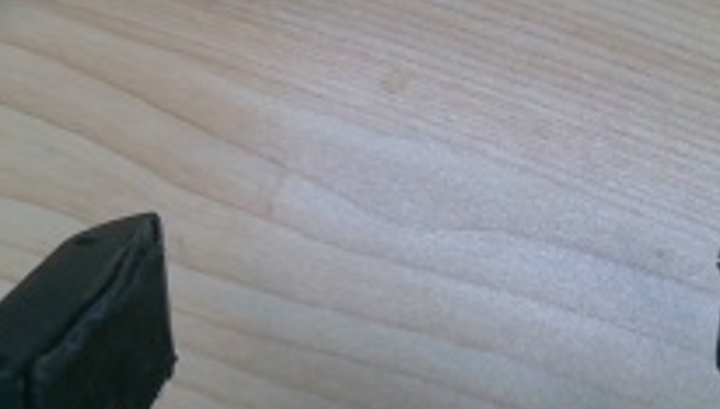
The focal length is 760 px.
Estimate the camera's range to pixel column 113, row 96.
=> roughly 6.2 in
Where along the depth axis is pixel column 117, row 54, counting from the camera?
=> roughly 6.4 in
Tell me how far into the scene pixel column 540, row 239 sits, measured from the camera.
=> roughly 5.3 in
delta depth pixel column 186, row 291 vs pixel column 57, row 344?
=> roughly 2.7 in
